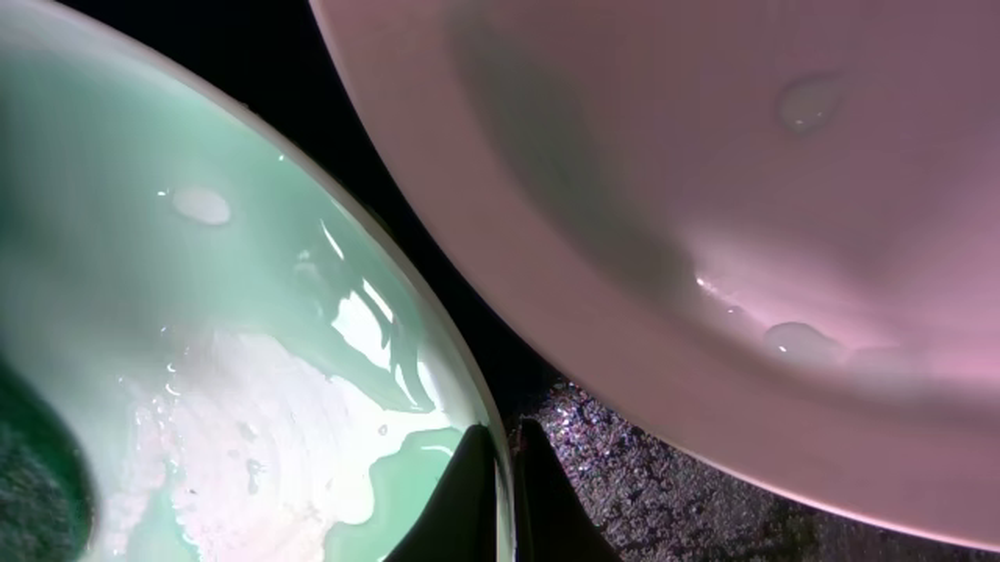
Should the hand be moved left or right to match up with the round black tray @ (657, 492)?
right

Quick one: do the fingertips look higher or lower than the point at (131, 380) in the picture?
lower

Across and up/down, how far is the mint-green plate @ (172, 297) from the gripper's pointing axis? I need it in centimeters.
left 6.2 cm, then up 2.7 cm

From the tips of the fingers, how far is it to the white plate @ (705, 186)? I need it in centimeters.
~6.2 cm

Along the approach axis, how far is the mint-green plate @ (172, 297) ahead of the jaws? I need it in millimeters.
~15 mm

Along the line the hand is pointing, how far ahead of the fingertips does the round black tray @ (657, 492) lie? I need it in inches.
~0.2 in

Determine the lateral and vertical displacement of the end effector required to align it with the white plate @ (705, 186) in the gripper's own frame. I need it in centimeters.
right 3.4 cm, then up 5.1 cm

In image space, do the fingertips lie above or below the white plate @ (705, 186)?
below

